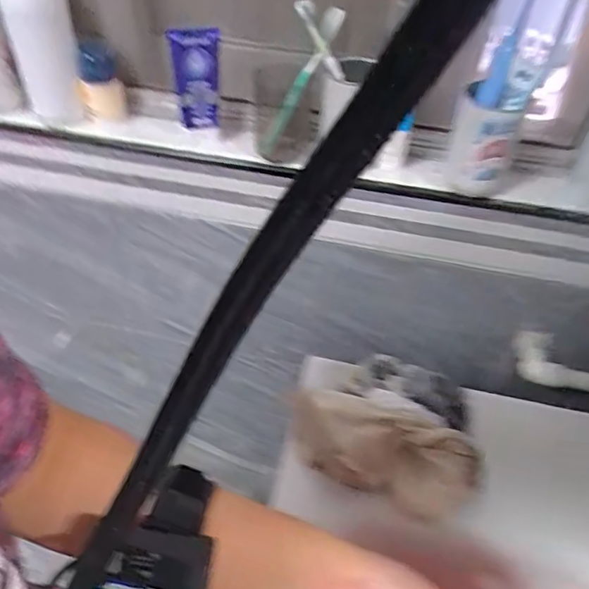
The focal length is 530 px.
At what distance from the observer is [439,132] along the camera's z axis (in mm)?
755

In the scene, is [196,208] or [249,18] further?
[249,18]

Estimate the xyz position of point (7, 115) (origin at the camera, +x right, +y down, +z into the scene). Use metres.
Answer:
(-0.411, -0.257, 0.764)

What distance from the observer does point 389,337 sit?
908mm

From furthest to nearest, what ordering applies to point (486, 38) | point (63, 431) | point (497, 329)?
point (497, 329), point (486, 38), point (63, 431)

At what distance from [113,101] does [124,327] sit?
18.02 inches

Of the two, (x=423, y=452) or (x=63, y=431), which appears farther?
(x=423, y=452)

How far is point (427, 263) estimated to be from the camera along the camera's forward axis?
786 millimetres

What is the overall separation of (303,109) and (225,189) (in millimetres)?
156

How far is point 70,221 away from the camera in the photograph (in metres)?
0.865

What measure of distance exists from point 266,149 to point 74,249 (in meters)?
0.372

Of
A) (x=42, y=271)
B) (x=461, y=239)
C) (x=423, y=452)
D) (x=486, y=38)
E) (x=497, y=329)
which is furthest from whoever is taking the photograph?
(x=42, y=271)

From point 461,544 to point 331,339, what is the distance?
0.430m

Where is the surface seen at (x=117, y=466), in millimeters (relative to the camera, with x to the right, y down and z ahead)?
(-125, 121, 375)

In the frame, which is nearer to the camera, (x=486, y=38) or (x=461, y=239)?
(x=486, y=38)

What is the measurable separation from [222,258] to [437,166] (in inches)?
14.09

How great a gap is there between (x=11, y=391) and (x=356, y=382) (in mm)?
414

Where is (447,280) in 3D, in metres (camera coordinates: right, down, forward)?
(0.229, -0.022, 0.802)

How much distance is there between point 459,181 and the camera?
697mm

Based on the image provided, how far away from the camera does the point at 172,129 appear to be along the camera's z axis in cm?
77.7

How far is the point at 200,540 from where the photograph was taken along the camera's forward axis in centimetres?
32.3

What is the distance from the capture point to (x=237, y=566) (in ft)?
1.097

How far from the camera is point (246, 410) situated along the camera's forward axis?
117.2cm
